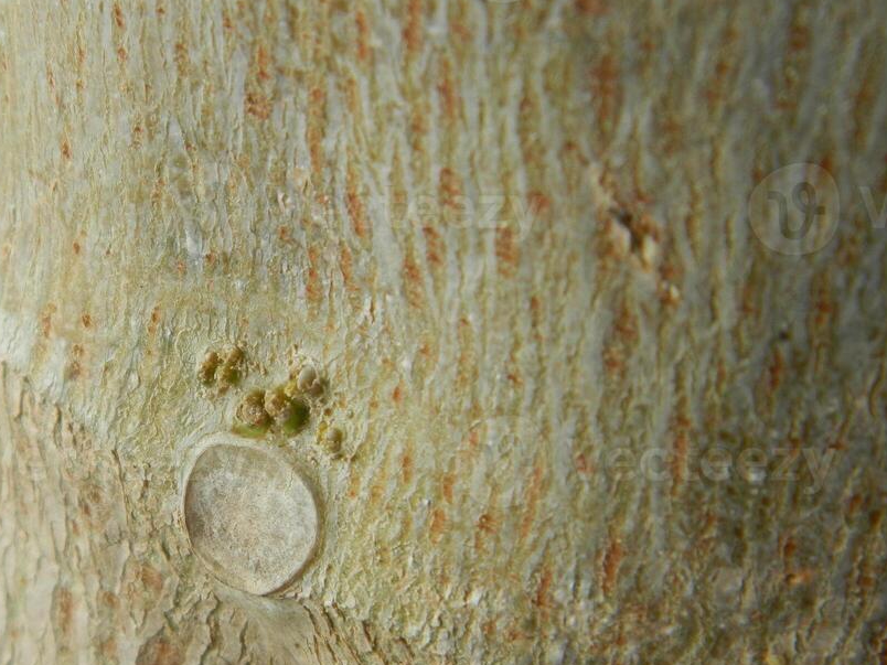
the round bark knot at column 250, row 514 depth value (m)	0.127
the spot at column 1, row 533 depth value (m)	0.145
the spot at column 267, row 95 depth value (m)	0.119
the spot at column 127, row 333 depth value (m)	0.129
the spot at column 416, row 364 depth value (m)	0.119
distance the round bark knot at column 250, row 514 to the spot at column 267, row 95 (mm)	25
